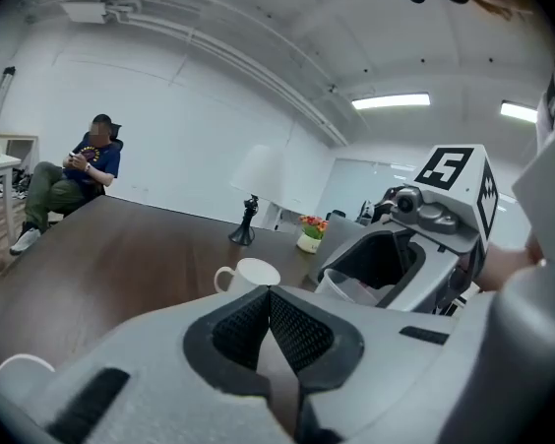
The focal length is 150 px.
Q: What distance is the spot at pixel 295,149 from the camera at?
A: 3.02 m.
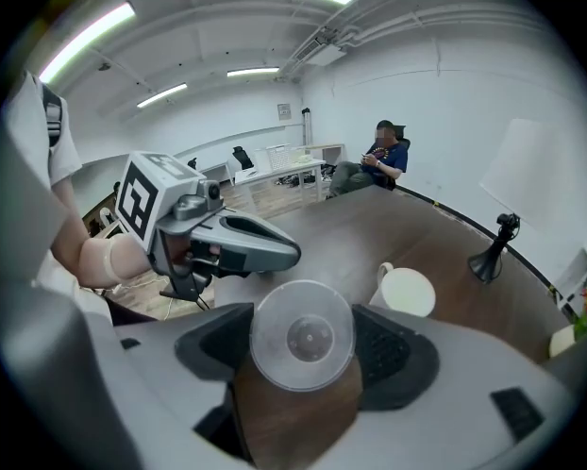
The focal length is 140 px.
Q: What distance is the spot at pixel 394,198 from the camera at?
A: 0.52 m.
